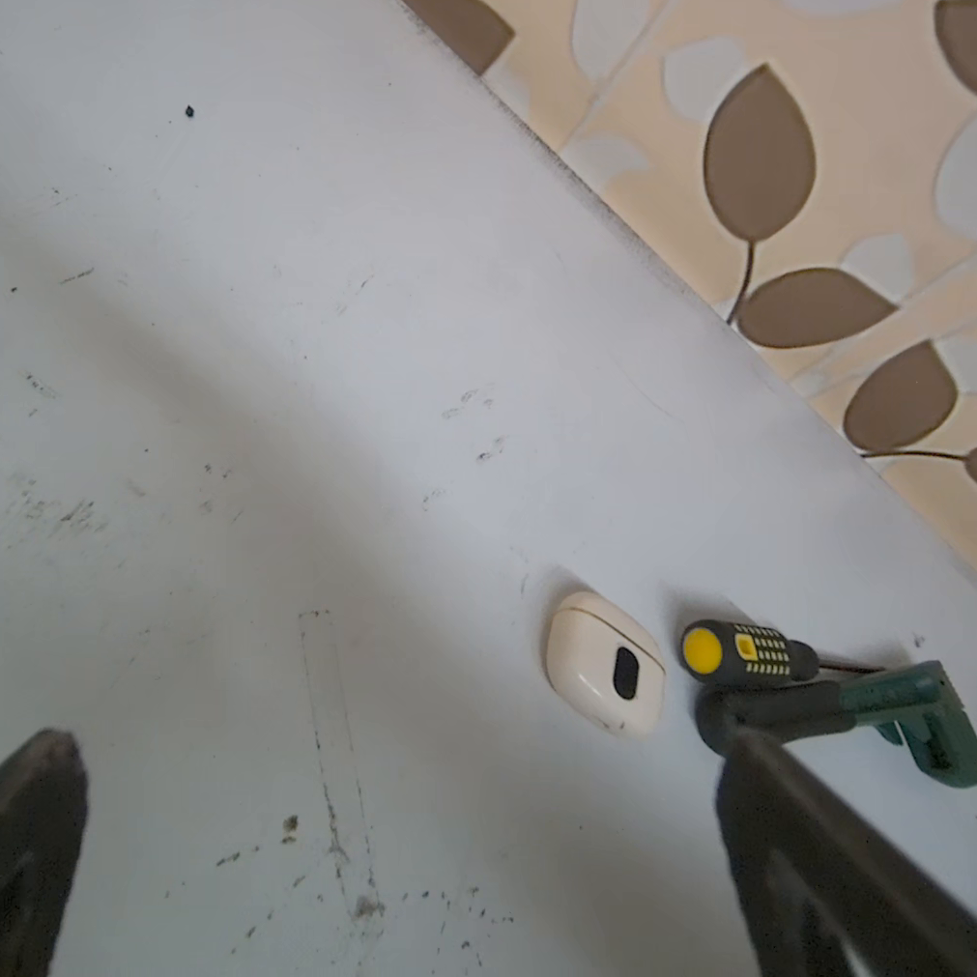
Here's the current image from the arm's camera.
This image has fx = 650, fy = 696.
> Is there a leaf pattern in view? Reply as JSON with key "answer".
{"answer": "yes"}
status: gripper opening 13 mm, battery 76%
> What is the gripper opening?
The gripper opening is 13 mm.
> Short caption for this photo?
Small case and tools on a scuffed surface
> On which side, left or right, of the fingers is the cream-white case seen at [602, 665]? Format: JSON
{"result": "right"}
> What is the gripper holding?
The gripper isn't holding anything.
